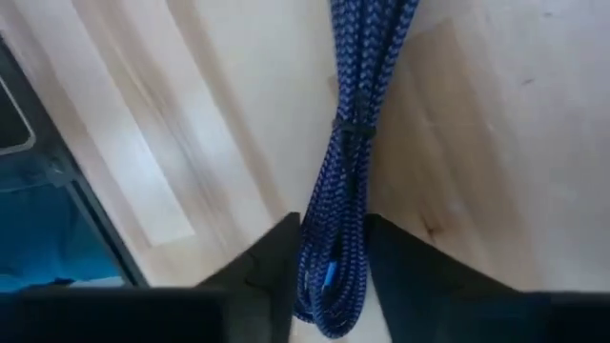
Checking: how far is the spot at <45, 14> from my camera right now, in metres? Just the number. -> 0.118
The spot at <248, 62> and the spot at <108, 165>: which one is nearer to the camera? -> spot at <248, 62>
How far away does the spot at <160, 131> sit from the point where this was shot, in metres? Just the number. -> 0.117
